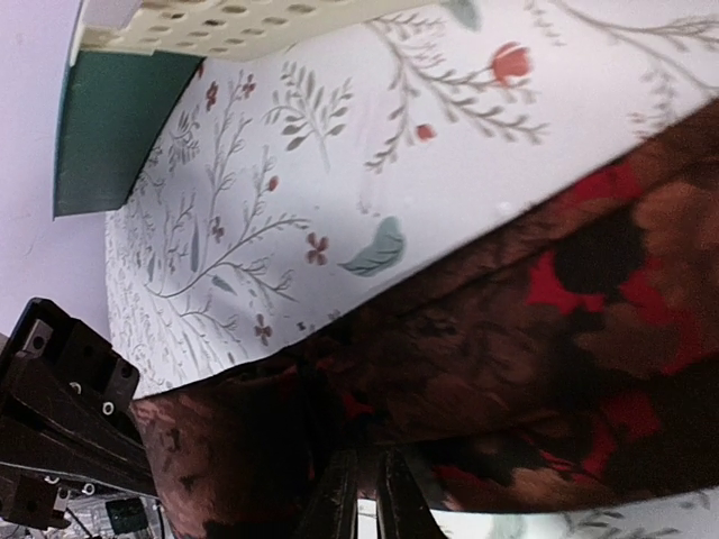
point column 74, row 98 z distance from camera = 0.174 metres
point column 366, row 307 / point column 342, row 34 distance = 0.095 metres
camera-nearest of point column 144, row 188 and point column 342, row 34 = Point column 342, row 34
